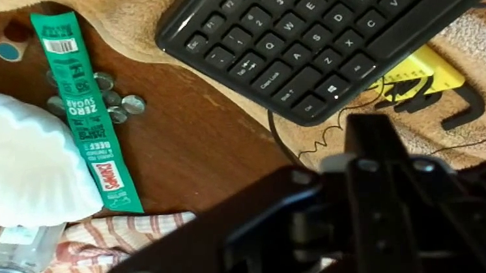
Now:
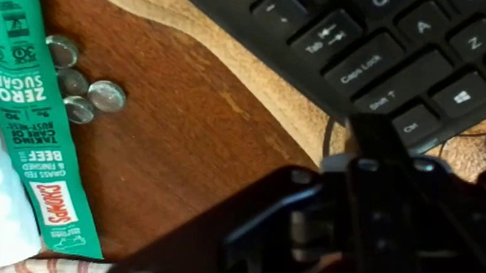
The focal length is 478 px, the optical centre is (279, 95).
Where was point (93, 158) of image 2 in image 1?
[129, 144]
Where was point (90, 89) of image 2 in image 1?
[123, 101]
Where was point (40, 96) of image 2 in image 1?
[93, 109]
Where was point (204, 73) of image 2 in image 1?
[191, 85]
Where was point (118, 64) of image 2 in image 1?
[138, 85]
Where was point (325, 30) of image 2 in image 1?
[245, 63]
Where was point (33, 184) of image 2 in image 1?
[94, 164]
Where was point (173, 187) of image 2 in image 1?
[184, 158]
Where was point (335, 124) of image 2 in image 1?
[273, 109]
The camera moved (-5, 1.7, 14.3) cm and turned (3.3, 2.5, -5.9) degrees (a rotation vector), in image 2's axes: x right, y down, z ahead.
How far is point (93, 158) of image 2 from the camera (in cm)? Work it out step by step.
In image 1: (129, 144)
Lens distortion: small
With the camera's turn undone = (129, 144) rotated by (-3.3, -2.5, 5.9) degrees = (99, 156)
Shift in x = 99 - 93 = 6 px, too small to triangulate
Estimated depth: about 29.3 cm
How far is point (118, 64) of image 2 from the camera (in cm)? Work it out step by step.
In image 1: (138, 85)
Lens distortion: small
With the camera's turn undone = (138, 85) rotated by (-3.3, -2.5, 5.9) degrees = (115, 97)
Shift in y = 97 - 64 = 33 px
Pixels from centre = 97 - 95 = 2 px
Depth = (focal length * move down - pixels from centre * move ahead) / shift = (478 * 1.7 - 2 * 14.3) / 33 = (812.6 - 28.6) / 33 = 784 / 33 = 23.8 cm
